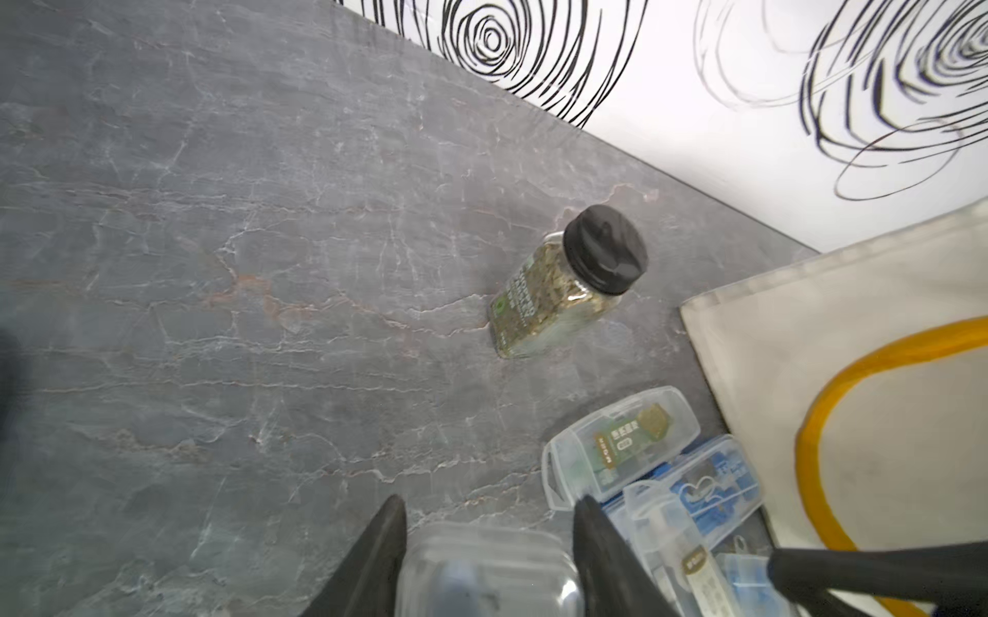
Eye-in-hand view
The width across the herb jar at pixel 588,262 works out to 4.8 cm.
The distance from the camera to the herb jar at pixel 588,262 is 15.8 cm.
